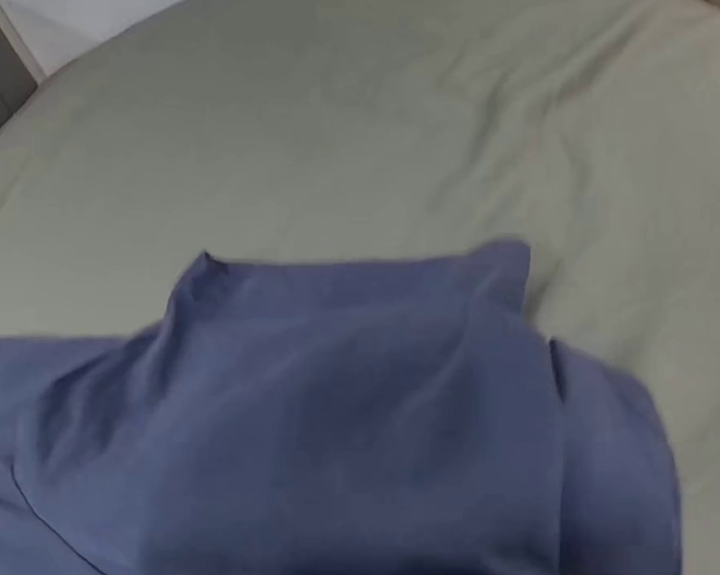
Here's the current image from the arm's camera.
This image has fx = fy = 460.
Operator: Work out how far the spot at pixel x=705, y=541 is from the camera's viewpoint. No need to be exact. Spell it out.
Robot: Four inches
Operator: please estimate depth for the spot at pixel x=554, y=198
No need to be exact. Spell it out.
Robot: Eight inches
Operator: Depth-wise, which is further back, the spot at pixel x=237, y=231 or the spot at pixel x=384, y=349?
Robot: The spot at pixel x=237, y=231
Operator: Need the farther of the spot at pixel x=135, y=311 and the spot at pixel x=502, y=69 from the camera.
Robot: The spot at pixel x=502, y=69
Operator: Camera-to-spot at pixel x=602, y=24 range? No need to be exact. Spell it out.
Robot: Thirteen inches
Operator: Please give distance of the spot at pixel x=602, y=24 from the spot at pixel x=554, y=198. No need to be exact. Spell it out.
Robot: Ten inches
